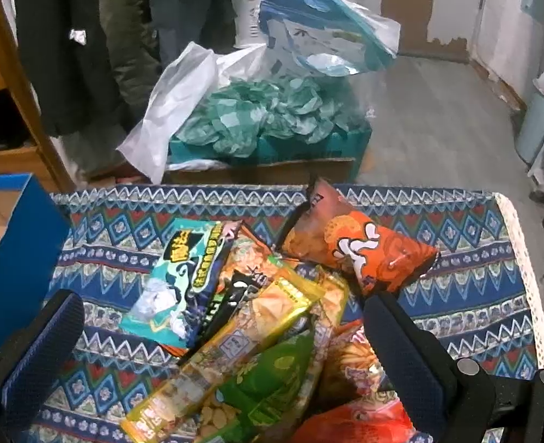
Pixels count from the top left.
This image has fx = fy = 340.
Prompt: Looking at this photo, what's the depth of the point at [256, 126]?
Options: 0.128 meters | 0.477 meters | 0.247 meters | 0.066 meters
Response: 0.477 meters

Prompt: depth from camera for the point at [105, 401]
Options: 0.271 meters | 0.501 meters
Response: 0.271 meters

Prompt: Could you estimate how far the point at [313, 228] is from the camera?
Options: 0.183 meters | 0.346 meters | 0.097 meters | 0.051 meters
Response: 0.346 meters

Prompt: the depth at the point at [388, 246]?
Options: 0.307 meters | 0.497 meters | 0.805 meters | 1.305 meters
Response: 0.307 meters

